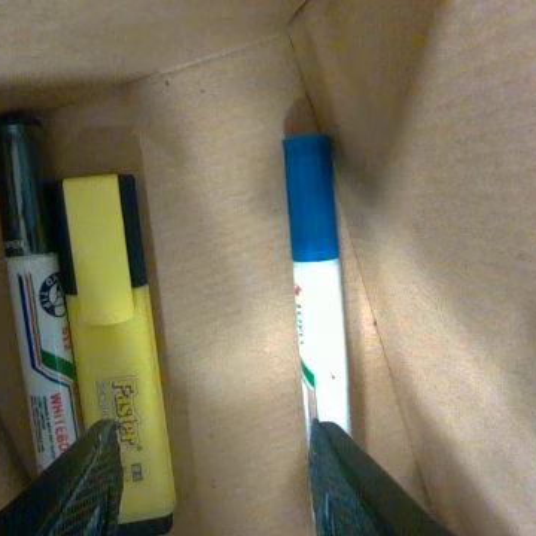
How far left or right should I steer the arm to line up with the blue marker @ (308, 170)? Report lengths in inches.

Should be 1 in right.

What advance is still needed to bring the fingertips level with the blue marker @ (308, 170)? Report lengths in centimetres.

7 cm along the approach axis.

